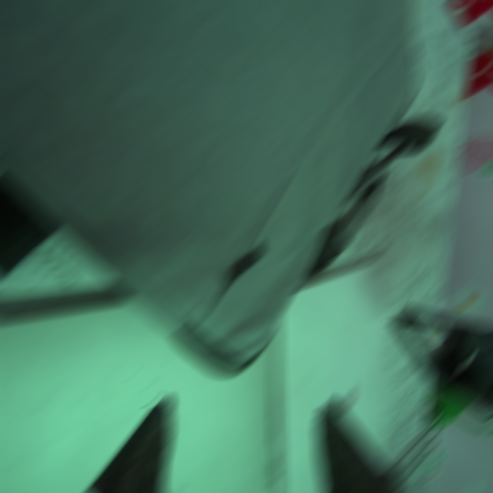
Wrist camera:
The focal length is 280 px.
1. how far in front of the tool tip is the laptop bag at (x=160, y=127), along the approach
8.4 centimetres
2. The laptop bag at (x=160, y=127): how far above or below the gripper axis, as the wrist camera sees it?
8.0 centimetres up
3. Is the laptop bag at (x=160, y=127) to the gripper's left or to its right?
left
